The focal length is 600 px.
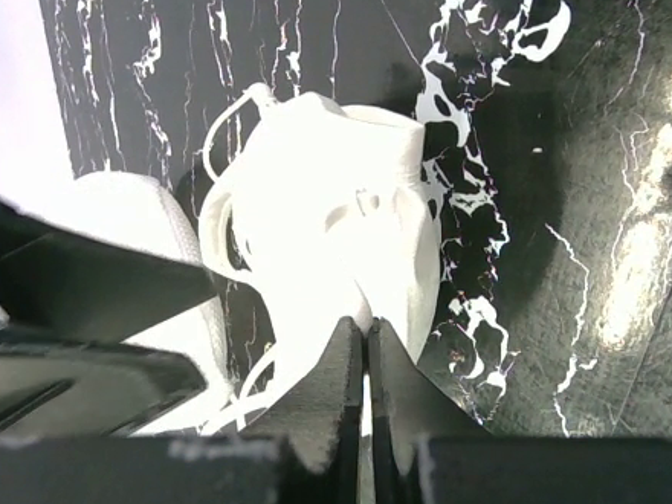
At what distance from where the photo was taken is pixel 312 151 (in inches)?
8.30

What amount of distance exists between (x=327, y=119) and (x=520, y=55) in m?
0.067

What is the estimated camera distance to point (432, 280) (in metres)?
0.200

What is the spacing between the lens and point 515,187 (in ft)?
0.673

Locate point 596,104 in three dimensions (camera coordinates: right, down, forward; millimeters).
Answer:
(78, -44, 173)

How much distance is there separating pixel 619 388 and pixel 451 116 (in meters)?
0.112

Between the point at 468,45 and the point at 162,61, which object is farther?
the point at 162,61

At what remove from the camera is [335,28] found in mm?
254

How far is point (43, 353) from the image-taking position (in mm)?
170

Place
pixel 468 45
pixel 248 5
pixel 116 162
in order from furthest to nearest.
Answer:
pixel 116 162, pixel 248 5, pixel 468 45

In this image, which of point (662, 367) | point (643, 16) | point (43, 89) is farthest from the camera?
point (43, 89)

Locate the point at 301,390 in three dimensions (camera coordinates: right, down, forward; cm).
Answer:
(-0.5, 2.2, 9.6)

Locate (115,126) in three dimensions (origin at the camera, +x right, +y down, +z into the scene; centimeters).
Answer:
(-18.2, -10.4, 50.3)

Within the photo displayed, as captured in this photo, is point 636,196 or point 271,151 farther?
point 271,151

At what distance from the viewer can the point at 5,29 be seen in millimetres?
580

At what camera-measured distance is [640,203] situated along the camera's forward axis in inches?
6.75

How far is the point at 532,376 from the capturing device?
22.6cm

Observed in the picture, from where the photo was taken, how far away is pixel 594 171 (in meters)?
0.180

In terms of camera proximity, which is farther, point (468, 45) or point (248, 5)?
point (248, 5)

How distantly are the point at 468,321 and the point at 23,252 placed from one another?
6.79 inches

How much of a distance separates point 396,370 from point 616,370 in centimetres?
12.5

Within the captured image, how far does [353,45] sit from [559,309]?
0.135 meters

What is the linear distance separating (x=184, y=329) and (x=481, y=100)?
242 mm
